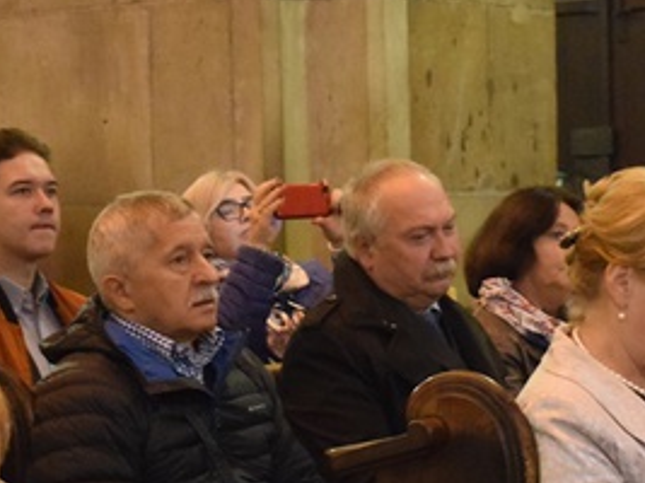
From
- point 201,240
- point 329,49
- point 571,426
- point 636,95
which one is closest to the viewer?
point 571,426

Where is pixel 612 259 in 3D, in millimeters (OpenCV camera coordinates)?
(436, 27, 3554)

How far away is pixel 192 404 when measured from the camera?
13.1 ft

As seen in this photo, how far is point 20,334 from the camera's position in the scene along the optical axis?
498cm

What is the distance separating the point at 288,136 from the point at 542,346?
1185 mm

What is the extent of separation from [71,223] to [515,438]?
3283mm

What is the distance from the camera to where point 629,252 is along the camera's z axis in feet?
11.6

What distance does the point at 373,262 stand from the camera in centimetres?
472

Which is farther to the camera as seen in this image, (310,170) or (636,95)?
(636,95)

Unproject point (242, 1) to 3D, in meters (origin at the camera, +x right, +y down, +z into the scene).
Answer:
(-0.21, -0.63, 6.23)

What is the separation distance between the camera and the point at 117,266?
4038 mm

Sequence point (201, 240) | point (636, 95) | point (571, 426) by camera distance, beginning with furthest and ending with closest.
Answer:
point (636, 95)
point (201, 240)
point (571, 426)

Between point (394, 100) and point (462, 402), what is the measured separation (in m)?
2.96

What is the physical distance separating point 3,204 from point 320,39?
56.8 inches

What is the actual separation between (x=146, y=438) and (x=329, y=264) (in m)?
2.49

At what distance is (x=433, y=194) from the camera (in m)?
4.75

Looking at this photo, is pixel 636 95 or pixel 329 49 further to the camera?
pixel 636 95

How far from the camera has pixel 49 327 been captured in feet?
16.8

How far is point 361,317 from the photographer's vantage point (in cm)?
461

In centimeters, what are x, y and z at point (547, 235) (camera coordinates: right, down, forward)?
(51, -1, 543)

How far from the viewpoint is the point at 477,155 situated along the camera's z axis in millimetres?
6537

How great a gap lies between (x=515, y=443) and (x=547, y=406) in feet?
0.47

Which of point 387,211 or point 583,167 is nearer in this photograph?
point 387,211
